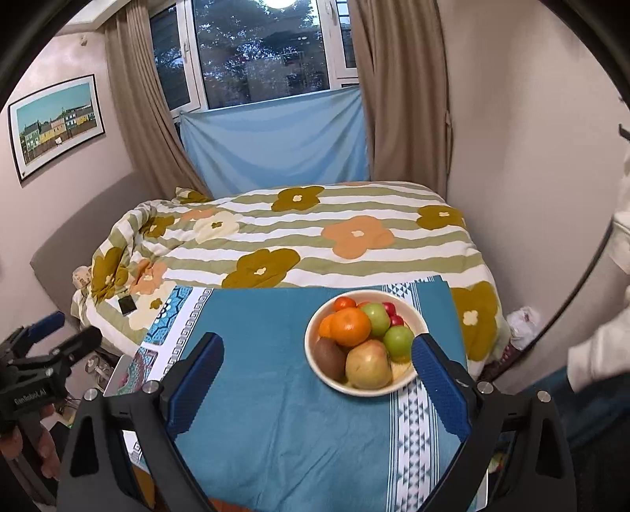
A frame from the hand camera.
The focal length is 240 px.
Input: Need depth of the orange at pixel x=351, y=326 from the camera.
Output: 32.0 cm
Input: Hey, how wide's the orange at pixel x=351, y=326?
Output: 5.6 cm
